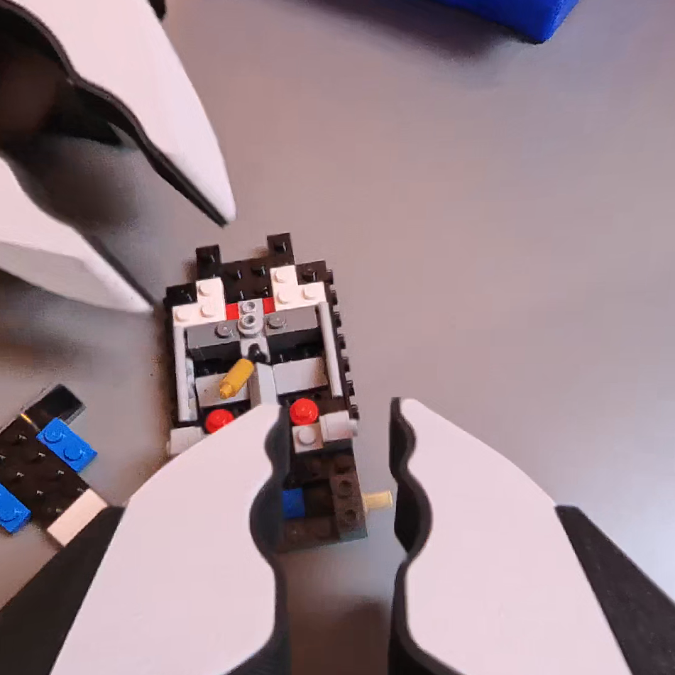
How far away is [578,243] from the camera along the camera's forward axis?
0.201 meters

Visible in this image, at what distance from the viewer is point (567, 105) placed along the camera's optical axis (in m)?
0.232

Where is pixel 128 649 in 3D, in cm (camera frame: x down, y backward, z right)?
(3.9, -6.5, -2.6)

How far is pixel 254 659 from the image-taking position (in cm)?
6.4

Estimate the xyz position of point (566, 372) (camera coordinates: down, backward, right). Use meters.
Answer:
(0.013, -0.177, 0.071)

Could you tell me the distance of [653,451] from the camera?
163 mm

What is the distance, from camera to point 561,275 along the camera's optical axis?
0.195 meters

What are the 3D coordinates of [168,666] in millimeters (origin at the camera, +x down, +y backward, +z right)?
(40, -62, -20)

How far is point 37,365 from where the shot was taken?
0.627 ft

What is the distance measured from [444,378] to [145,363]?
0.097 meters

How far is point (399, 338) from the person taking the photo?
0.614 feet

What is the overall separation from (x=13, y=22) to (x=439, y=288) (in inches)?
5.14

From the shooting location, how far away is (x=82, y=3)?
0.145 metres

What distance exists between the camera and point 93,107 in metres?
0.152
